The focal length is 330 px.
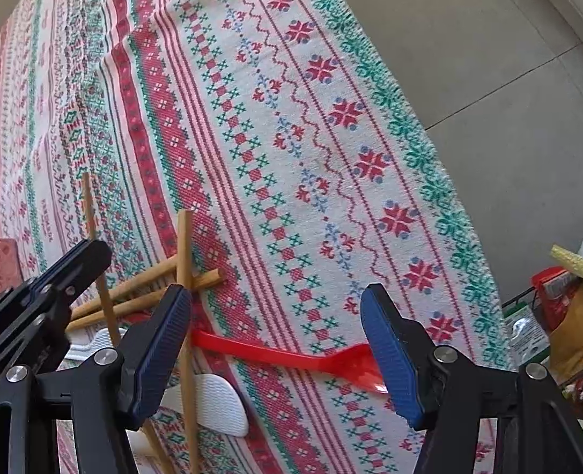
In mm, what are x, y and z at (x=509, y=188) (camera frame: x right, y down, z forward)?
(319, -62, 399)

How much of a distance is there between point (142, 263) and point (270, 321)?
94mm

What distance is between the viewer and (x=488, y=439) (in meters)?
0.135

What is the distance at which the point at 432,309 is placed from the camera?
0.477 feet

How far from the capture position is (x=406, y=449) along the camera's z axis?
151 mm

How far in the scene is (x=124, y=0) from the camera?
0.698 ft

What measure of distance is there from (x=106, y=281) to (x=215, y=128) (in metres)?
0.124

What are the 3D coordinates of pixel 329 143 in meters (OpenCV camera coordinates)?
(0.019, -0.046, 0.157)

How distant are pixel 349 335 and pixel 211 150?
126mm

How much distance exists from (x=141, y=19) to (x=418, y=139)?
0.230m

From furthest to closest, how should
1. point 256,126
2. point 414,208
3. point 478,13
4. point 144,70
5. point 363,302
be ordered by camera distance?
point 478,13, point 144,70, point 256,126, point 414,208, point 363,302

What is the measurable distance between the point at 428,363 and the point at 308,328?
0.308ft

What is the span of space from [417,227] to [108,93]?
23.5 centimetres

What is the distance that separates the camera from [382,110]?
14.9cm

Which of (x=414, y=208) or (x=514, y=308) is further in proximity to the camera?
(x=514, y=308)

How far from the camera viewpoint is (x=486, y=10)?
1.245ft

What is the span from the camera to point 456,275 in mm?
142

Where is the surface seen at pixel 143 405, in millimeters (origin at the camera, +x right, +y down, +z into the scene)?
(-36, 43, 68)

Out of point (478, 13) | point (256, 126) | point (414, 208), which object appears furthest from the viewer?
point (478, 13)

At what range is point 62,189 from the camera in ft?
0.751

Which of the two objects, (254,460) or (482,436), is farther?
(254,460)

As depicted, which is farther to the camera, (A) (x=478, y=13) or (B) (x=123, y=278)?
(A) (x=478, y=13)

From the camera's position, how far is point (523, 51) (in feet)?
1.206
